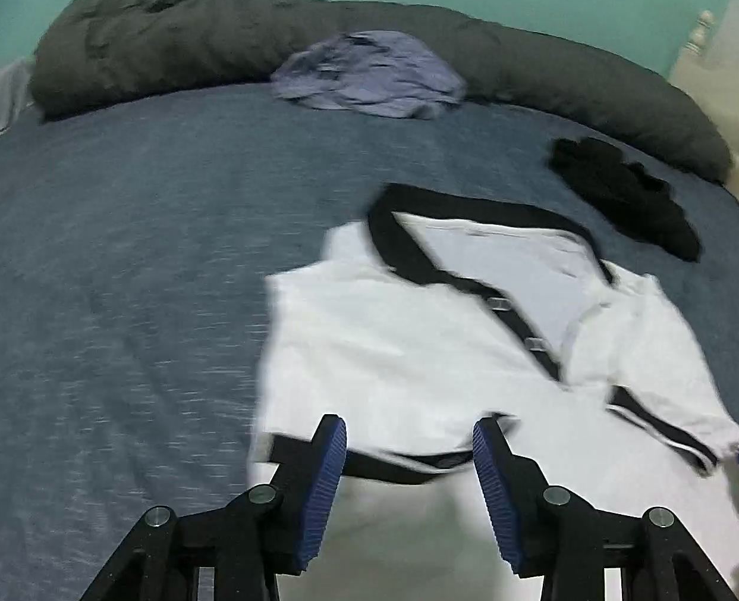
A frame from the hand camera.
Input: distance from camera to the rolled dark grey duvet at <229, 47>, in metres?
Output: About 0.481 metres.
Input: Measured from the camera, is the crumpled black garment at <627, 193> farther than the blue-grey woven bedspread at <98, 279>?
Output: Yep.
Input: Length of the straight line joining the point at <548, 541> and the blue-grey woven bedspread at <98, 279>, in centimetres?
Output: About 34.8 centimetres.
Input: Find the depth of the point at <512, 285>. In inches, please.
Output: About 11.9 inches.
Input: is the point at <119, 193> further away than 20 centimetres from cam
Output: Yep.
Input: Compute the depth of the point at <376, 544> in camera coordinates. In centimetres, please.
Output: About 16.7 centimetres.
